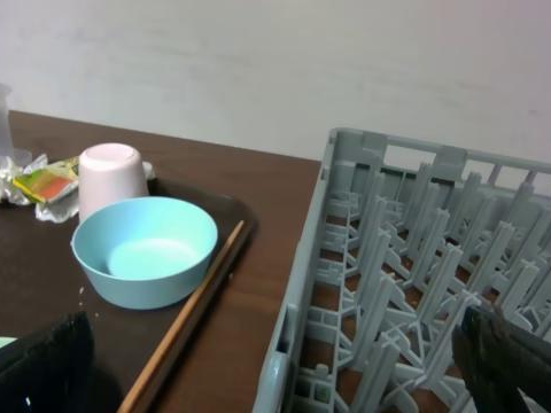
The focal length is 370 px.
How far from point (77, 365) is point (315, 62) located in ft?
1.748

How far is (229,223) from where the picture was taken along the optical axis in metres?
0.423

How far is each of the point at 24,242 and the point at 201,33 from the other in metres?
0.379

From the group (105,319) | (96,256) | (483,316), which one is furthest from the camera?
(96,256)

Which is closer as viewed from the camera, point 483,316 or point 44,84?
point 483,316

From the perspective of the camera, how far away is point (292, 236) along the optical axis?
0.418 m

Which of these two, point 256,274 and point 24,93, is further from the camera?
point 24,93

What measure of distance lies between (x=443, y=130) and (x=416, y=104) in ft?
0.192

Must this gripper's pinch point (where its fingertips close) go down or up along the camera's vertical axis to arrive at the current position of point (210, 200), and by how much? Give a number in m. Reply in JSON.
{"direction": "up", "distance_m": 0.042}

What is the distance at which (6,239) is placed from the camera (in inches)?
13.95

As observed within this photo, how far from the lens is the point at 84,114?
2.132 feet

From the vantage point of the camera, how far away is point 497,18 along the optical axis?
0.485 meters

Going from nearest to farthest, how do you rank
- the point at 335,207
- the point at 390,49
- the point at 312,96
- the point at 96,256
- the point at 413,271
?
the point at 96,256
the point at 413,271
the point at 335,207
the point at 390,49
the point at 312,96

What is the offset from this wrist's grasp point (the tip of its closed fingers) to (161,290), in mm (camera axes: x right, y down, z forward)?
(-85, 30, 188)

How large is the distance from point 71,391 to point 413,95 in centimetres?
56.3

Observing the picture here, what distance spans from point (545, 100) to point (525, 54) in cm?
7.4

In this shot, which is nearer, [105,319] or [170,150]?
[105,319]

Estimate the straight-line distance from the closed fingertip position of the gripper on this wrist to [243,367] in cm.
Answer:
19.4

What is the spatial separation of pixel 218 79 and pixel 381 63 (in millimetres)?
246

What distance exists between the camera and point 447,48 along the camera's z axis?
51.1 cm

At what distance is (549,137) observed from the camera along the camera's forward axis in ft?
1.784

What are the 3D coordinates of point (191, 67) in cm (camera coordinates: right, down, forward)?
(-13.3, -21.9, 58.0)

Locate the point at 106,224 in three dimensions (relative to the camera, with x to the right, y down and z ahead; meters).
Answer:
(-0.156, 0.016, 0.339)

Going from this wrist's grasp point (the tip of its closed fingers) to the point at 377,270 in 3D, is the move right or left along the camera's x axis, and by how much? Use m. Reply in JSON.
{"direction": "right", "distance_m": 0.082}

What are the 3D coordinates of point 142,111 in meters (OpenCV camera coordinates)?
(-0.227, -0.162, 0.630)

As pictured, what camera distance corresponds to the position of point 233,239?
388 millimetres

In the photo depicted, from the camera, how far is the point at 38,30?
589 mm
